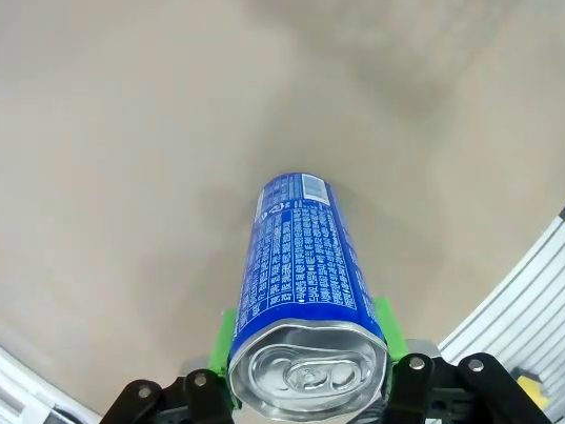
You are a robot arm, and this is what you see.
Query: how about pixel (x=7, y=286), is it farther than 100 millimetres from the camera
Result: Yes.
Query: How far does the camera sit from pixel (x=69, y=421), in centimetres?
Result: 32.6 centimetres.
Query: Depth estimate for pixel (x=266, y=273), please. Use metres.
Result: 0.131 metres.
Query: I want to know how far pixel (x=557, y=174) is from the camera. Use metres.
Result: 0.228 metres.
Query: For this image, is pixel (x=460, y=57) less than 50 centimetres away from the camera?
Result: Yes.
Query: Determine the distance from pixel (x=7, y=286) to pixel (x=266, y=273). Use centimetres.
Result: 28.6 centimetres.
